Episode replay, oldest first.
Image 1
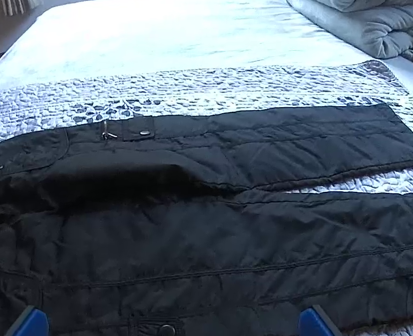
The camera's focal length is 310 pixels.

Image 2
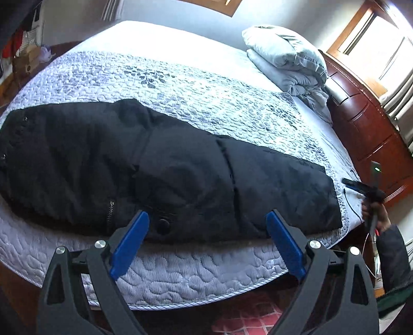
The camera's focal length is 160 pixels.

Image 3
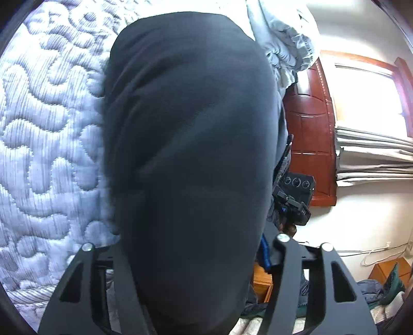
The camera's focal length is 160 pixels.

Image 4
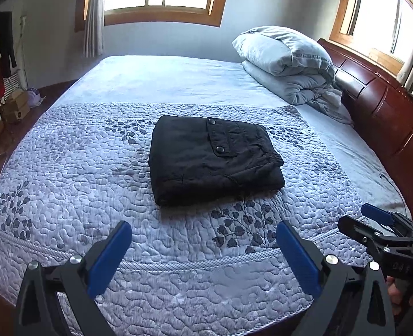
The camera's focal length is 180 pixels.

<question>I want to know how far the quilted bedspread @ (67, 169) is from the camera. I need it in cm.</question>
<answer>36.4 cm</answer>
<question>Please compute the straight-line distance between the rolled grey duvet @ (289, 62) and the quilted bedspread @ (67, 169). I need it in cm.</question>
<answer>117.4 cm</answer>
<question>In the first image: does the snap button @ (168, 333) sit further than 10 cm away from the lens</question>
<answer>Yes</answer>
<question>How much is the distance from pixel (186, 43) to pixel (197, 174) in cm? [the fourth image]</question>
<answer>191.7 cm</answer>
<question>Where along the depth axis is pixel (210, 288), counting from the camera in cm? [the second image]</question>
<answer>18.5 cm</answer>
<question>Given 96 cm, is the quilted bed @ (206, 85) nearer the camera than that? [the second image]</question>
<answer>Yes</answer>
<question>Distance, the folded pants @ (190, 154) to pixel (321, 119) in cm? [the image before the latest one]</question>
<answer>159.0 cm</answer>
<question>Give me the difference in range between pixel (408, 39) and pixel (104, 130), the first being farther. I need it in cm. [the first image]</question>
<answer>43.0 cm</answer>
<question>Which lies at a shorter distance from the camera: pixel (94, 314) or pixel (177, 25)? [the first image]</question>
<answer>Pixel (94, 314)</answer>
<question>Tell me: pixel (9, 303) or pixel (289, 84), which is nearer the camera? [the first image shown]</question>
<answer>Pixel (9, 303)</answer>
